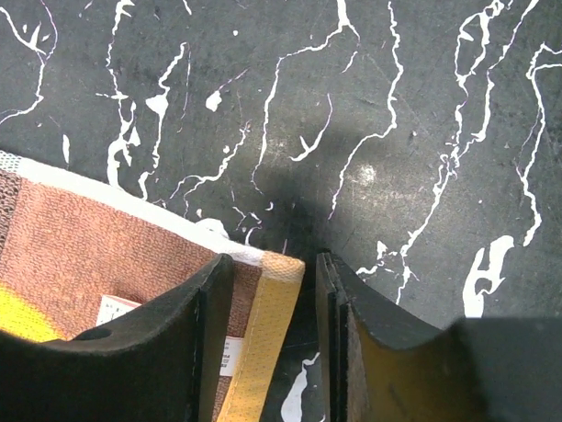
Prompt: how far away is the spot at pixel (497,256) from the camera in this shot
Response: The image puts the spot at pixel (497,256) at a depth of 14.9 centimetres.

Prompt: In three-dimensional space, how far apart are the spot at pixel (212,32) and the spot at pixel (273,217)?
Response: In the real scene, the spot at pixel (212,32) and the spot at pixel (273,217) are separated by 7.2 centimetres, point to point.

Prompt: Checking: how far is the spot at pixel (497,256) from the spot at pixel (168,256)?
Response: The actual distance between the spot at pixel (497,256) and the spot at pixel (168,256) is close to 12.6 centimetres.

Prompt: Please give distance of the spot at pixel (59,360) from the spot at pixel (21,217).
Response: Measured point to point, the spot at pixel (59,360) and the spot at pixel (21,217) are 13.8 centimetres apart.

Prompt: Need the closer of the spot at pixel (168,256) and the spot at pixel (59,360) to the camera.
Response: Comparing how far the spot at pixel (168,256) and the spot at pixel (59,360) are from the camera, the nearer is the spot at pixel (59,360).

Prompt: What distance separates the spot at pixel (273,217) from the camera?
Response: The range from the camera to the spot at pixel (273,217) is 15.2 centimetres.

